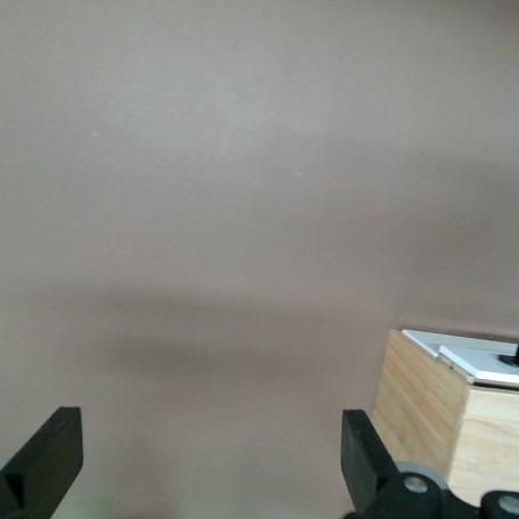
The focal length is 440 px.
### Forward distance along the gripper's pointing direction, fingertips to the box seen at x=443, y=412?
0.333 meters from the fingertips.

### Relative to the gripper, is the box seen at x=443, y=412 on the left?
No

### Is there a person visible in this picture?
No, nobody is visible.

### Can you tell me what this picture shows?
Two black gripper fingers reach in from the bottom edge in front of a plain, slightly shiny greyish-beige surface, with a light wooden box-like object with a white top at the right.

